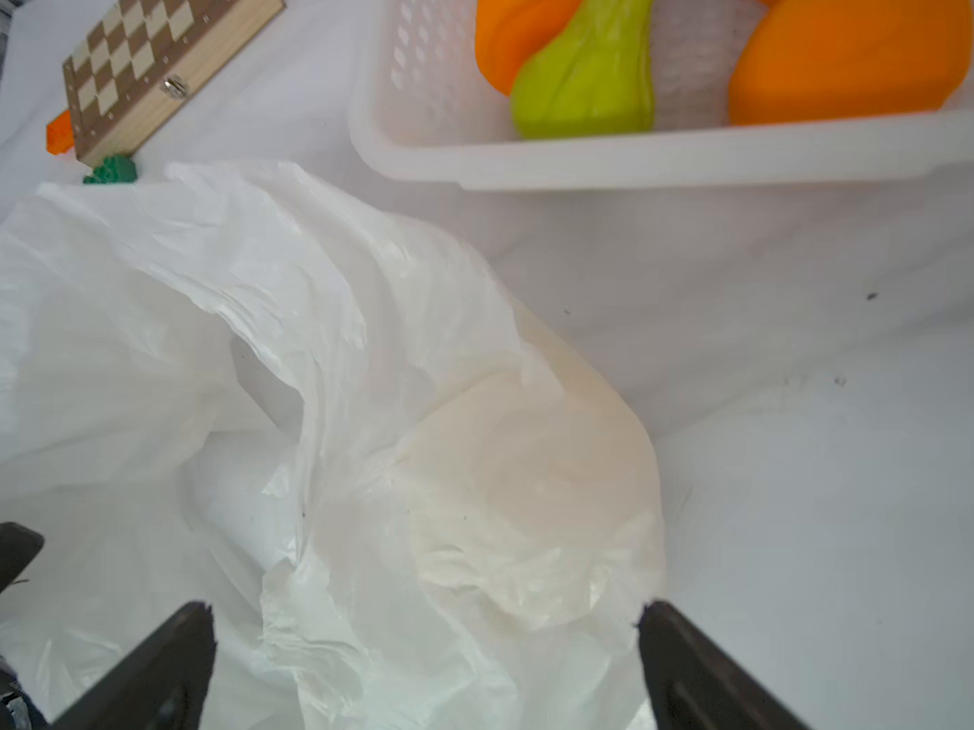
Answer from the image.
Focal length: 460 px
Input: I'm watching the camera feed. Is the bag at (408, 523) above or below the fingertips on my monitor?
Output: Above
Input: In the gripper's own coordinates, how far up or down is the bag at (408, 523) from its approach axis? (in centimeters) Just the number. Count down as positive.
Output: 5
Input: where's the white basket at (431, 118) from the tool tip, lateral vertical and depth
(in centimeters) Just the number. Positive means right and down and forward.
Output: (1, -9, 21)
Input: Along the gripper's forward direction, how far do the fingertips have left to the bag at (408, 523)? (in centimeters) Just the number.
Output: 8
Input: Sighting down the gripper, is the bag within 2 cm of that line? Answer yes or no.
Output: No
